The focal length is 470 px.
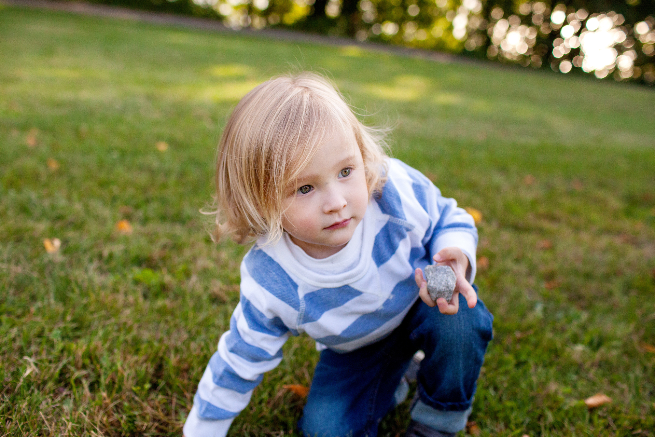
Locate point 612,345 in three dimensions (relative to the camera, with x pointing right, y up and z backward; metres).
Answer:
(1.24, -0.55, -2.07)

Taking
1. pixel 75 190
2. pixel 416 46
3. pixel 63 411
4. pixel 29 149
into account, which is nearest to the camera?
pixel 63 411

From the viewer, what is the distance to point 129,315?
6.17ft

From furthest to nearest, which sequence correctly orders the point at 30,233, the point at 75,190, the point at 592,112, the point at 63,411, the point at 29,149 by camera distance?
the point at 592,112
the point at 29,149
the point at 75,190
the point at 30,233
the point at 63,411

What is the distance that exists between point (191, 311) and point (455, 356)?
1.09m

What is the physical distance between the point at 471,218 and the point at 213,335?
1.08 m

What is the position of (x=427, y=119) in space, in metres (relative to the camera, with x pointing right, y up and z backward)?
(1.40, 1.40, -6.60)

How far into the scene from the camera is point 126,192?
2.91 meters

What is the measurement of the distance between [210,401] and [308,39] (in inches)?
768

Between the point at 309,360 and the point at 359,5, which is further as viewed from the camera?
the point at 359,5

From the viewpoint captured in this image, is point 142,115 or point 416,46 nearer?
point 142,115

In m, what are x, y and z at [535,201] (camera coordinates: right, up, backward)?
(1.60, 0.14, -3.65)

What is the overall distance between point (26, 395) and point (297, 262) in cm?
96

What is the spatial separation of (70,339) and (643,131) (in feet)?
31.5

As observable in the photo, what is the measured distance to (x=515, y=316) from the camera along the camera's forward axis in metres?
2.19

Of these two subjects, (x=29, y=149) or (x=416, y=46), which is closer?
(x=29, y=149)

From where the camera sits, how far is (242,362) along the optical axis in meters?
1.40

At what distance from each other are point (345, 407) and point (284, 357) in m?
0.33

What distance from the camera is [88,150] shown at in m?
3.51

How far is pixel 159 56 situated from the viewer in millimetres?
9392

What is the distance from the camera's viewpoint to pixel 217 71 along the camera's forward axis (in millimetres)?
8547

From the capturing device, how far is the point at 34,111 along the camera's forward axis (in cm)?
433

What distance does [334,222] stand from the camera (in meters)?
1.24
